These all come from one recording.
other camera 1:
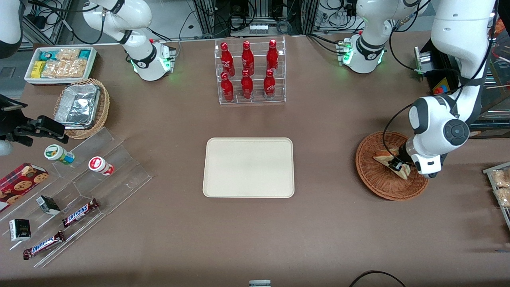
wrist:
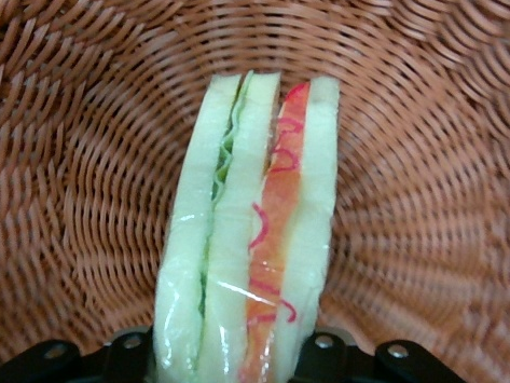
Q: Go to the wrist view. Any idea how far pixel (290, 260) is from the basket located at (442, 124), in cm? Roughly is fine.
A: 11 centimetres
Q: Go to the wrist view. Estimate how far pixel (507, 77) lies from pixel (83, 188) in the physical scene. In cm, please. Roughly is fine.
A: 20 centimetres
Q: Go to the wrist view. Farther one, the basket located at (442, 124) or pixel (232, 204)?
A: The basket located at (442, 124)
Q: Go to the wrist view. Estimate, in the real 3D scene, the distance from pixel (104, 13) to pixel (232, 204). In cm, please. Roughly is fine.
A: 11 centimetres
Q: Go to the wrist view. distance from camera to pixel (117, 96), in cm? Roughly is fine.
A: 20 centimetres
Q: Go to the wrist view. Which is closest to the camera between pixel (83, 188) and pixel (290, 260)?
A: Pixel (290, 260)
